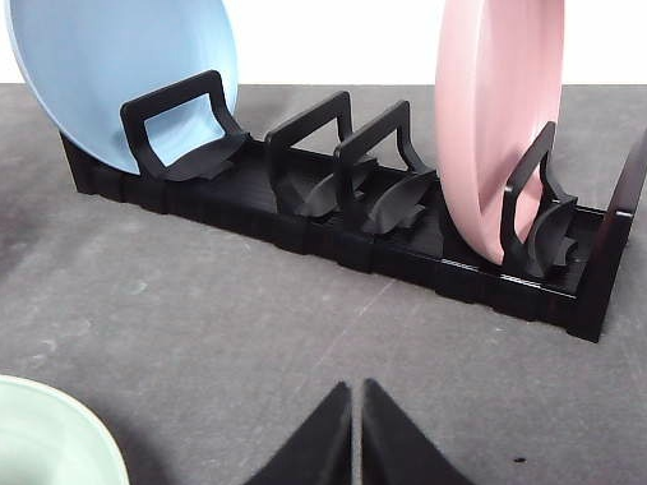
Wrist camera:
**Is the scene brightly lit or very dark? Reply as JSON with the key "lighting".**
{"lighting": "brightly lit"}

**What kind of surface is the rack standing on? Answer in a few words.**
A flat, scuffed grey surface.

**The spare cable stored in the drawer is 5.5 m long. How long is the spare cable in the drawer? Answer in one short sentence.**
The spare cable is 5.5 m long.

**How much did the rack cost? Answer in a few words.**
Can't tell from the photo.

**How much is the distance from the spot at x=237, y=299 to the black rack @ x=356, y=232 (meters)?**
0.084 m

